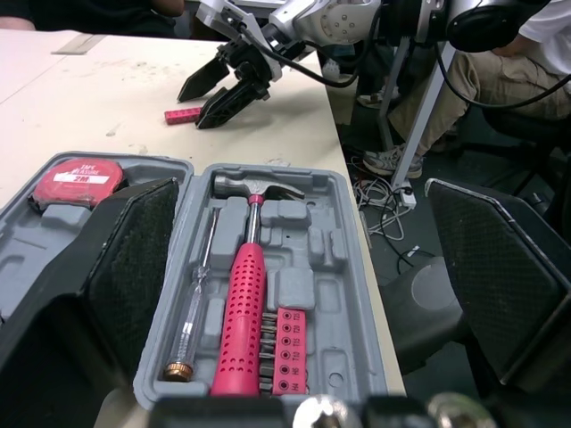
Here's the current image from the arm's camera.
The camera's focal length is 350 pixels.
Report the depth value at the surface at (337,203). Report lengths in mm. -> The surface at (337,203) is at a depth of 282 millimeters.
For this image, is the camera closer to the surface at (95,179) or not, when compared with the pink-handled hammer at (243,304)? -> no
Report the depth value at the surface at (452,42). Report lengths in mm. -> The range from the camera to the surface at (452,42) is 337 millimeters.
